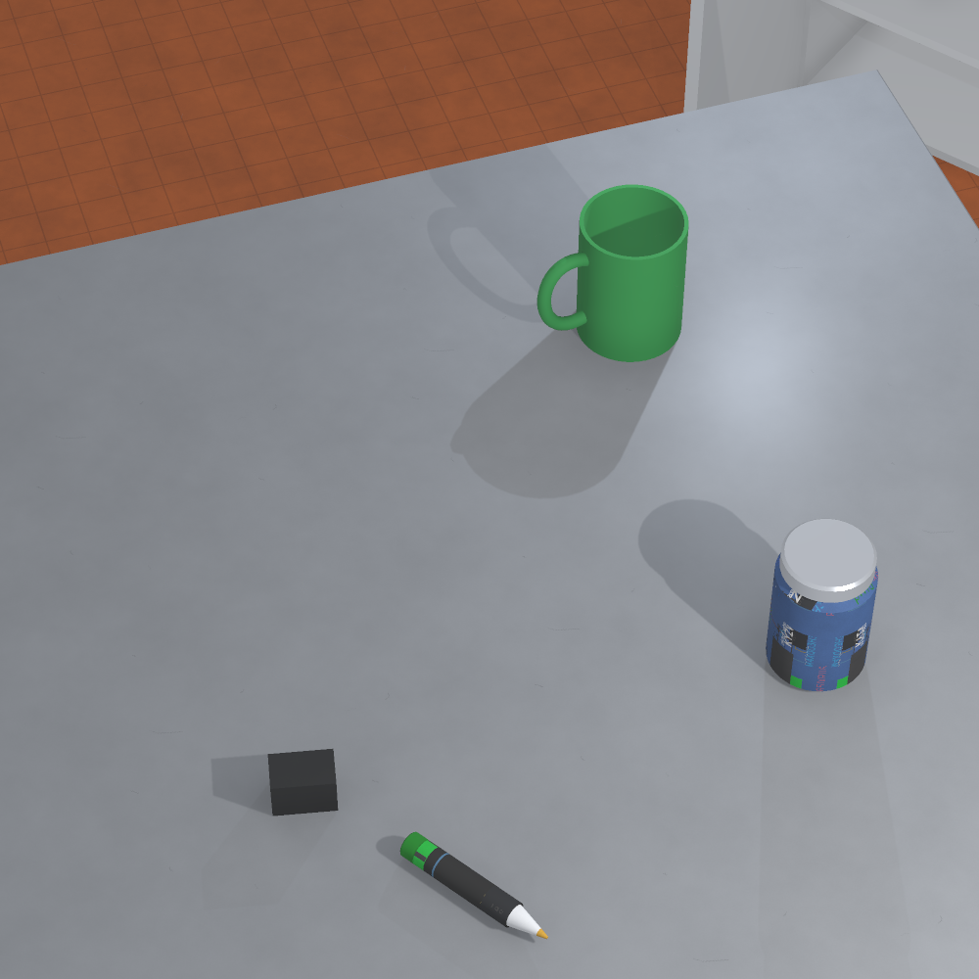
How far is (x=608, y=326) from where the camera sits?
2106 mm

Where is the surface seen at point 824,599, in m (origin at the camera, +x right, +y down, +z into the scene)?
(0.209, 0.069, 1.859)

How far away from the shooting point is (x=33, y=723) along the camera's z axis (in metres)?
1.914

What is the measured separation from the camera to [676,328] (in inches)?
83.87

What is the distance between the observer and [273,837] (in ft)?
6.088

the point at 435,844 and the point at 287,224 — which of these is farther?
the point at 287,224

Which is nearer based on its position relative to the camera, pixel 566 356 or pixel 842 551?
pixel 842 551

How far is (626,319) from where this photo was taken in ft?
6.876

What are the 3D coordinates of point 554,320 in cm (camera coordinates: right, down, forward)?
(4.6, -11.9, 210.4)

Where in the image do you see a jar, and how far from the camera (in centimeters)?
(821, 605), 186.5 centimeters

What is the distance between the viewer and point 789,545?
1875 mm

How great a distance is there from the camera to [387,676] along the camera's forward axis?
6.363 feet

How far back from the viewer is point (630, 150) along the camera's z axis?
227.6 cm

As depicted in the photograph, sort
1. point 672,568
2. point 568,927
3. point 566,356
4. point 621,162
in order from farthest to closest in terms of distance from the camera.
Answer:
1. point 621,162
2. point 566,356
3. point 672,568
4. point 568,927

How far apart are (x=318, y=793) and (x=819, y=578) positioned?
0.339 m

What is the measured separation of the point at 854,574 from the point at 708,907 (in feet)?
0.741

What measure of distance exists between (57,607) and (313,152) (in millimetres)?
1290

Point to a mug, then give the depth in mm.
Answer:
(625, 274), 2063 mm

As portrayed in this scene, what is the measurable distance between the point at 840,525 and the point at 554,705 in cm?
21.8
